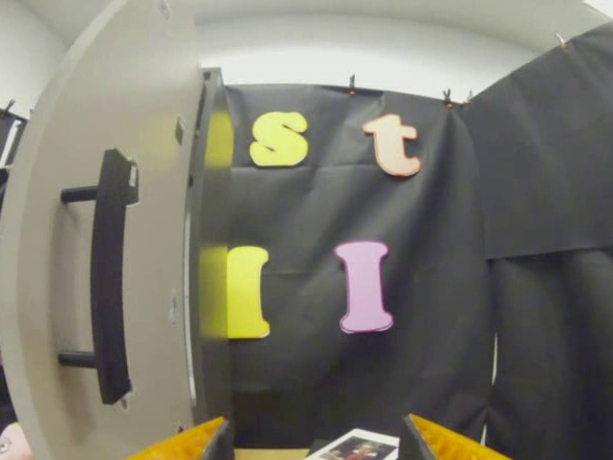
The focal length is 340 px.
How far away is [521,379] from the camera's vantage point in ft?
2.327

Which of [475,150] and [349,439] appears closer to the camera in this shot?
[349,439]

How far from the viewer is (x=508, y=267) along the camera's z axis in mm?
834

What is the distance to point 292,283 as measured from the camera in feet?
3.159

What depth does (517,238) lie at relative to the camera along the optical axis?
803mm

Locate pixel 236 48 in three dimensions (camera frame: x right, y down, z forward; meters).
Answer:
(-0.295, -0.909, 1.225)

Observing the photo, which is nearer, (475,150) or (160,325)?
(160,325)

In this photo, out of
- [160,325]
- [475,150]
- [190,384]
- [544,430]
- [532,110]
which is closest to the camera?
[160,325]

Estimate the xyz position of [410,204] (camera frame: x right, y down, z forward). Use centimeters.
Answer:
(31.6, -9.7, 99.0)

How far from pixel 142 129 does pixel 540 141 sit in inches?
36.17

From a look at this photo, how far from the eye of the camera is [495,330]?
86.9cm

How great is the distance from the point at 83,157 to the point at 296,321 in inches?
33.33

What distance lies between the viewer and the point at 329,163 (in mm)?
1063

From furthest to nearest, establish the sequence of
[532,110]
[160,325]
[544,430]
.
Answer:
[532,110]
[544,430]
[160,325]

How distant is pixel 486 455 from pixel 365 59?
1430 millimetres

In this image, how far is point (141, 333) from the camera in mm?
263

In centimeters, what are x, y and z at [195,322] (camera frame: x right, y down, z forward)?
(-16.3, 14.5, 44.6)

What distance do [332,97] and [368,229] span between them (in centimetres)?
57.8

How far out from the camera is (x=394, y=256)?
95.5cm

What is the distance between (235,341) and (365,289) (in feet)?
1.384

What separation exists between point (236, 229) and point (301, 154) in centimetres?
34.4

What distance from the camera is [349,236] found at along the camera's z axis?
996 mm

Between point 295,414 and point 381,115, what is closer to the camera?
point 295,414
